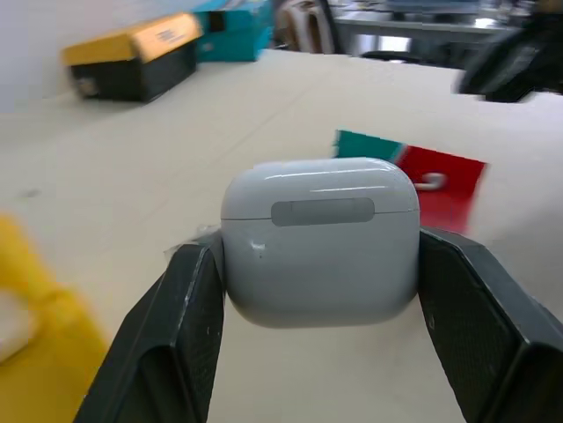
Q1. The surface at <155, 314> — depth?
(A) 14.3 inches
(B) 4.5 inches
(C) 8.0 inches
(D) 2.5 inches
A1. D

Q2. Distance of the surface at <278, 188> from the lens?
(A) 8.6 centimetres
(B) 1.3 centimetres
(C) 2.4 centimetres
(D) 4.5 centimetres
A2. A

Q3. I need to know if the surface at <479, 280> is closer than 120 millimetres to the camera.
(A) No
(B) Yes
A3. B

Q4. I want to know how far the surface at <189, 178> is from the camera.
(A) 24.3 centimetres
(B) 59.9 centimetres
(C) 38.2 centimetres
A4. C

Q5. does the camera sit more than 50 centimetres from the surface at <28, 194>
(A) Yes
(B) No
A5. B

